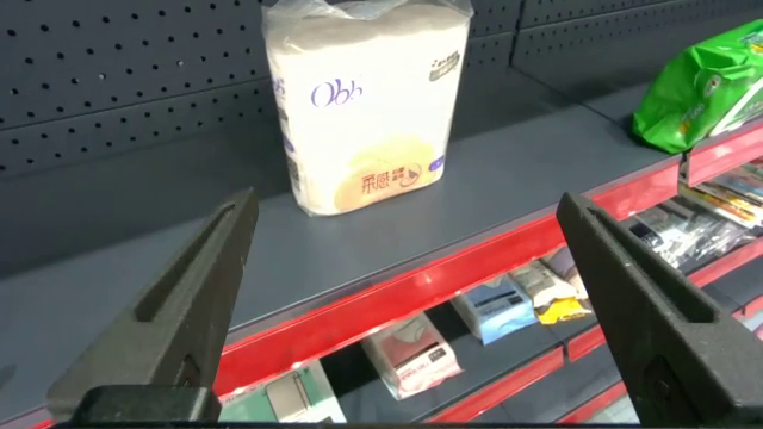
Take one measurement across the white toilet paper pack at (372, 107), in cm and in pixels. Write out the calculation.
Physical span ≈ 15.2 cm
Edges: (278, 107), (452, 107)
Apparent span = 452 - 278 = 174 px
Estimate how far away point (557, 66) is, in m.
0.638
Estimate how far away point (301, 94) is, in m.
0.289
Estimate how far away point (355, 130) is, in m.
0.320
